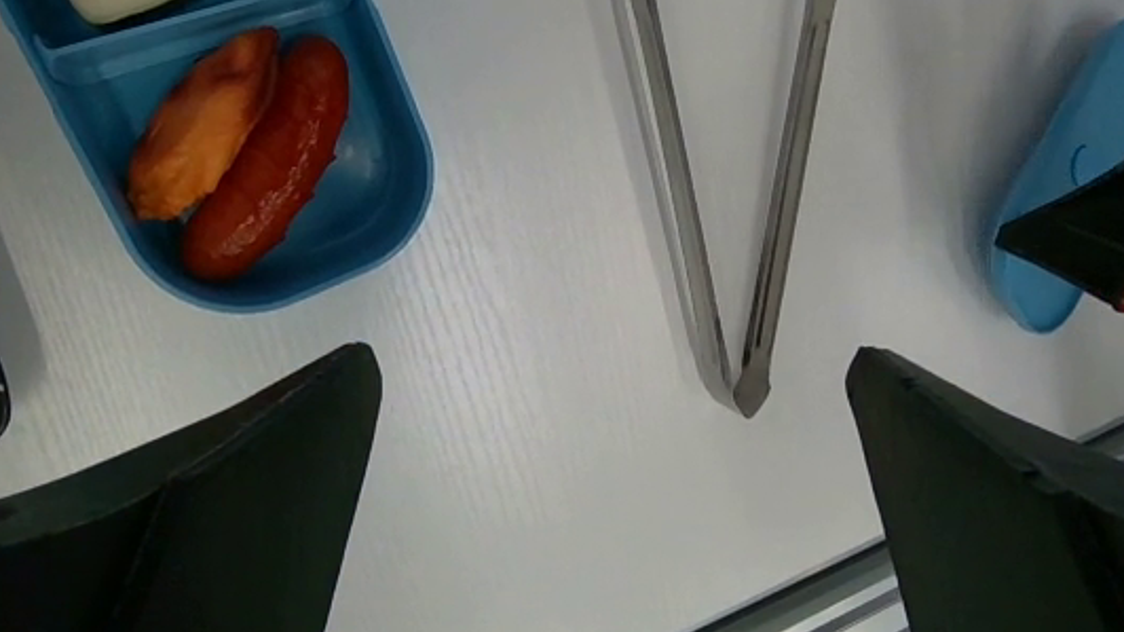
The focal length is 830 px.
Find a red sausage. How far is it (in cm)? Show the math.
Pixel: (286, 153)
Endpoints: (209, 279), (340, 54)
Size in pixels = sqrt((340 - 209)^2 + (279 - 54)^2) = 260 px
Actual size ≈ 9.1 cm
Distance from the camera = focal length * actual size / size in pixels = 830 * 9.1 / 260 = 29.1 cm
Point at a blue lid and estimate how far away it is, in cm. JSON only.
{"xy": [1118, 96], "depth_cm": 47.2}
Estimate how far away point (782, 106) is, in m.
0.399
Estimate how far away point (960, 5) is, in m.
0.435
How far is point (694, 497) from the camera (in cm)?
40.9
